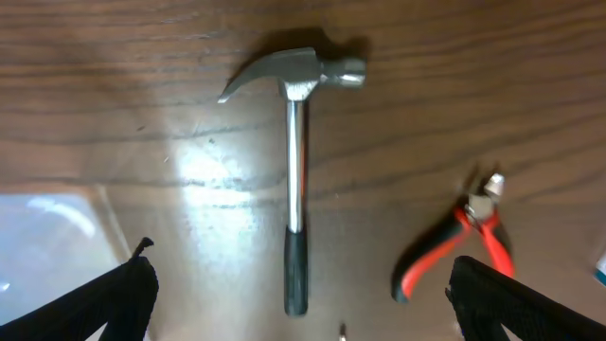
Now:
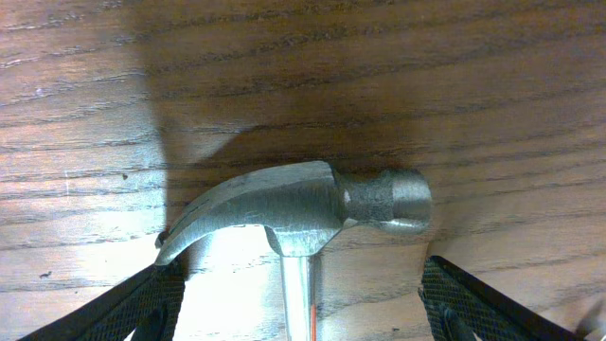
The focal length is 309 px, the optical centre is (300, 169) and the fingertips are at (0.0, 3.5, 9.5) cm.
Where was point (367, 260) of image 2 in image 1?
[341, 124]
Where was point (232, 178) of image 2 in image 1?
[265, 54]
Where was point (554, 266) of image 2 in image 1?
[448, 133]
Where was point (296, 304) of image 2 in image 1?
[293, 136]
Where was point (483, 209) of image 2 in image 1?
[402, 90]
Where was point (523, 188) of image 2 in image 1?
[421, 75]
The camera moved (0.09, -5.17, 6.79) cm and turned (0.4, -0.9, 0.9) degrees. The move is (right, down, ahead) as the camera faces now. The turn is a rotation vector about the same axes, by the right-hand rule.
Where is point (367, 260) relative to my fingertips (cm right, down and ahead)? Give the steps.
Same point in image 1: (341, 124)
Lens distortion: small
Without the rotation = (341, 124) rotated by (-0.4, 0.9, -0.9) degrees = (345, 125)
Parallax in y = 125 − 260 = -135 px
Pixels from centre = 125 − 169 = -44 px
Depth = (focal length × move down − pixels from centre × move ahead) / parallax = (309 × (-5.17) − (-44) × 6.79) / (-135) = (-1597.53 − (-298.76)) / (-135) = -1298.77 / (-135) = 9.6 cm
Right of the camera = (x − centre x) × depth / focal length = (367 − 300) × 9.6 / 309 = 2.1 cm
Down from the camera = (y − centre y) × depth / focal length = (260 − 169) × 9.6 / 309 = 2.8 cm
From the fingertips = (right, down, depth) − fingertips = (2.1, 2.8, 9.6) − (0.0, 3.5, 9.5) = (2.1, -0.7, 0.1) cm
Between the fingers? maybe
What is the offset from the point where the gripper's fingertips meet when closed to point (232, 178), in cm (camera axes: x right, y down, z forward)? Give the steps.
Same point in image 1: (265, 54)
Lens distortion: small
Without the rotation = (265, 54) rotated by (-0.4, 0.9, -0.9) degrees = (268, 57)
Parallax in y = 57 − 178 = -121 px
Pixels from centre = 57 − 169 = -112 px
Depth = (focal length × move down − pixels from centre × move ahead) / parallax = (309 × (-5.17) − (-112) × 6.79) / (-121) = (-1597.53 − (-760.48)) / (-121) = -837.05 / (-121) = 6.9 cm
Right of the camera = (x − centre x) × depth / focal length = (232 − 300) × 6.9 / 309 = -1.5 cm
Down from the camera = (y − centre y) × depth / focal length = (178 − 169) × 6.9 / 309 = 0.2 cm
From the fingertips = (right, down, depth) − fingertips = (-1.5, 0.2, 6.9) − (0.0, 3.5, 9.5) = (-1.5, -3.3, -2.6) cm
Between the fingers? no
